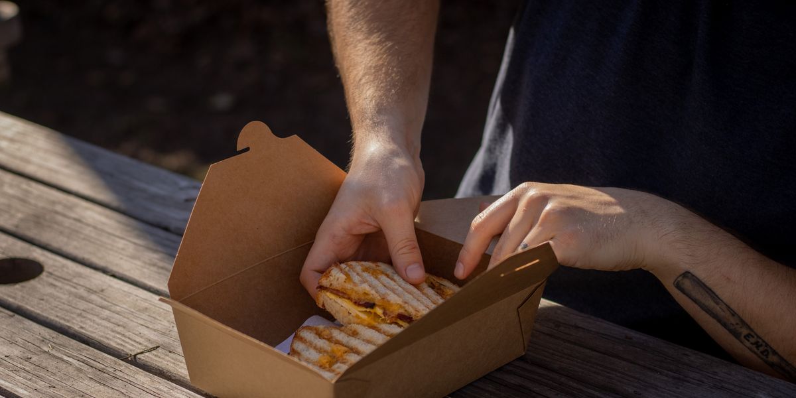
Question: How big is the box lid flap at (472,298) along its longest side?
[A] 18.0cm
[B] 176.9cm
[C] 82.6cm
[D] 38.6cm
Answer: [A] 18.0cm

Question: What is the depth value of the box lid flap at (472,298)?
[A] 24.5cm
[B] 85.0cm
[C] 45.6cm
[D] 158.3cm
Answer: [B] 85.0cm

